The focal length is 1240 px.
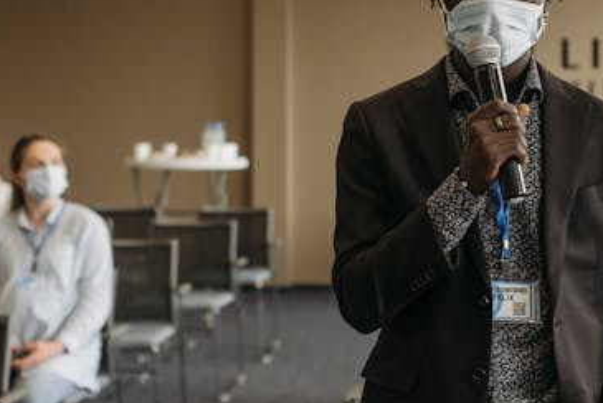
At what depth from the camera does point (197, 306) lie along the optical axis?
6.74m

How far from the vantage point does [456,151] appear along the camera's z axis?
5.12 ft

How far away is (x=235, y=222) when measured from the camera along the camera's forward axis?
24.3 ft

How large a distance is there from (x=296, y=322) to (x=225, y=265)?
280cm

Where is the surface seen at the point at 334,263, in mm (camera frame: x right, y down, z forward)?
(42, 80, 1605)

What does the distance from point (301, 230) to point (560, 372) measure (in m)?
10.2

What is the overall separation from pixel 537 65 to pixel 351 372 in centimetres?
614

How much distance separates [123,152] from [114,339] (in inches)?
272

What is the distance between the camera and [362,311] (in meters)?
1.52

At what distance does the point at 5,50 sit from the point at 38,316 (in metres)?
7.67

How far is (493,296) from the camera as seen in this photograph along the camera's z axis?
1529 millimetres

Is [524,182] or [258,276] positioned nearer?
[524,182]

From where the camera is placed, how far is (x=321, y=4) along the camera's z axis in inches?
457

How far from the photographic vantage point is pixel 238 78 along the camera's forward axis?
462 inches

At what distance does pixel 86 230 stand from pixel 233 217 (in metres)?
3.43

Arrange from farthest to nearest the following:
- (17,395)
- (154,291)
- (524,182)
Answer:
(154,291), (17,395), (524,182)

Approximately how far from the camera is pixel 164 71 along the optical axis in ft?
38.5

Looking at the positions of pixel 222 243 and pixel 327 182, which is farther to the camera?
pixel 327 182

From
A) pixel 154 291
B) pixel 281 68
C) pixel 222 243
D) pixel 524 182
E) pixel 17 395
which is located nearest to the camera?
pixel 524 182

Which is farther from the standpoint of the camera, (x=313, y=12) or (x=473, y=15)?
(x=313, y=12)

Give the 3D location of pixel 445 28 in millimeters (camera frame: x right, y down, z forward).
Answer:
(181, -217, 1578)

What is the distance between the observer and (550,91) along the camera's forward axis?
63.6 inches

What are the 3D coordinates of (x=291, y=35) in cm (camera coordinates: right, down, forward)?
(-9, -155, 1162)
